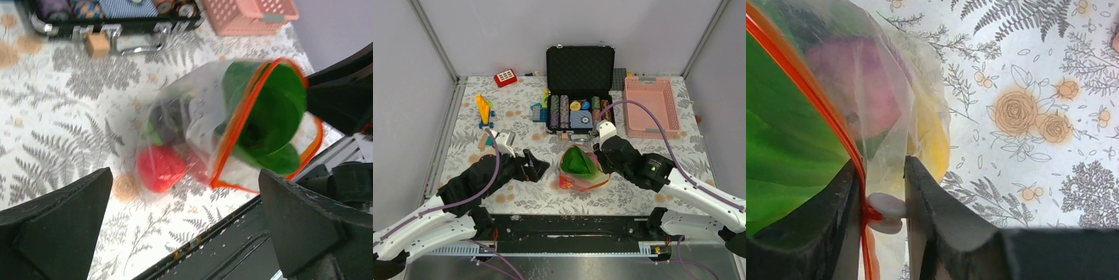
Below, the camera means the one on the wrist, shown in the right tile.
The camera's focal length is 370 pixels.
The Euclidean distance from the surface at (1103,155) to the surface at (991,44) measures 6.0 inches.
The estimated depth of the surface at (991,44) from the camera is 13.7 inches.
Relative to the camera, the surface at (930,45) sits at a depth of 13.2 inches.
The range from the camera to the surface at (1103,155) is 14.7 inches.
